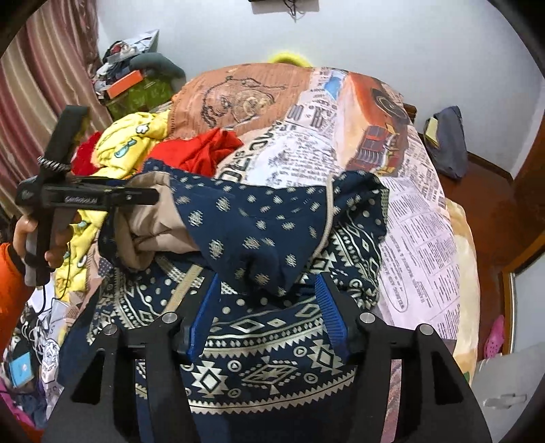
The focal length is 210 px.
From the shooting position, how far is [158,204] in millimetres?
208

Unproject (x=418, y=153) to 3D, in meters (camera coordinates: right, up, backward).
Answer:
(0.355, 0.169, -0.373)

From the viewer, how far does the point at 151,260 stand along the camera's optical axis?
0.24 metres

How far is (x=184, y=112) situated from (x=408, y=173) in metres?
0.60

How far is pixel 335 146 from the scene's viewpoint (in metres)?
0.37

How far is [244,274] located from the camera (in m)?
0.19

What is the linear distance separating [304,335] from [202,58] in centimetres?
174.1

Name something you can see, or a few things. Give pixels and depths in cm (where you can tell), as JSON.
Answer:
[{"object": "curtain", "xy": [50, 78]}, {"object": "bed cover", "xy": [409, 218], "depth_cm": 25.1}, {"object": "yellow cartoon-print cloth", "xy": [129, 142], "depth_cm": 45.8}, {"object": "red garment", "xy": [205, 150], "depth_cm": 36.5}, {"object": "dark bag", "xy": [446, 140]}, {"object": "large navy garment", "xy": [265, 231]}]

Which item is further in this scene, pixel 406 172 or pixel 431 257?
pixel 406 172

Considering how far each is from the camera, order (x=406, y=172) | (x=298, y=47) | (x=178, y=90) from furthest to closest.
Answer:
1. (x=178, y=90)
2. (x=298, y=47)
3. (x=406, y=172)

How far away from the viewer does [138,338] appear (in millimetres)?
61

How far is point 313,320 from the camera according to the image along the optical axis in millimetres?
180

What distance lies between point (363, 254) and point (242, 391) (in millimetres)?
179

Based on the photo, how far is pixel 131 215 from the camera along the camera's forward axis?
0.671ft

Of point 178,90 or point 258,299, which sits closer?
point 258,299

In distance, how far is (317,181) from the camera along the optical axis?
29.6 cm

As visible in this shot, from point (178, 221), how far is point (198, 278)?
0.220ft

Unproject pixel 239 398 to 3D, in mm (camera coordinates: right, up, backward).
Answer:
(-20, -136, -123)
